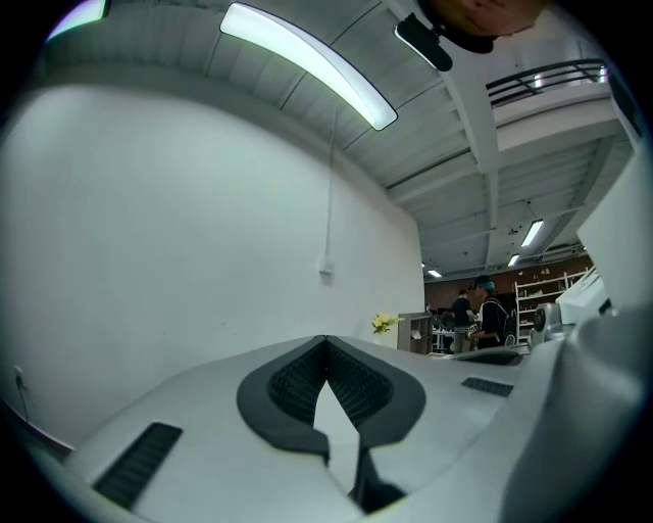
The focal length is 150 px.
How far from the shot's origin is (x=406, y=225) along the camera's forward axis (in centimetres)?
205.4

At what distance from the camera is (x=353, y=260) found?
45.52 inches

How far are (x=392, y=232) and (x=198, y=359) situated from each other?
192.8 centimetres

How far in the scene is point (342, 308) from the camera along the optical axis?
3.295 feet

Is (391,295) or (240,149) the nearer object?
(240,149)

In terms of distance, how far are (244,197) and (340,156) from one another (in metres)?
1.077

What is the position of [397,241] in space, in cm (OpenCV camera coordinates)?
(86.4, -25.7, 173.1)

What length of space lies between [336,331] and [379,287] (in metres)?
0.599

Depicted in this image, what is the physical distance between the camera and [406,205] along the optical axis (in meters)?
2.115

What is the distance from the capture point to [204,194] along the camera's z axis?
1.919 feet

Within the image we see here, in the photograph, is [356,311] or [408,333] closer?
[356,311]

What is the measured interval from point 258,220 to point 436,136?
5.704 feet

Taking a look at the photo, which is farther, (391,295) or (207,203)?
(391,295)

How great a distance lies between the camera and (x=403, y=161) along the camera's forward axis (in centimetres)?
141.2

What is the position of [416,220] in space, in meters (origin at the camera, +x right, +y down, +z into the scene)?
(1.602, -0.752, 2.411)

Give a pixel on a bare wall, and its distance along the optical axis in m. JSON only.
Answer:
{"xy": [185, 226], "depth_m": 0.522}

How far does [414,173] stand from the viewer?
1.527 m

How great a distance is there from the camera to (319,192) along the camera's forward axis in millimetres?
1054
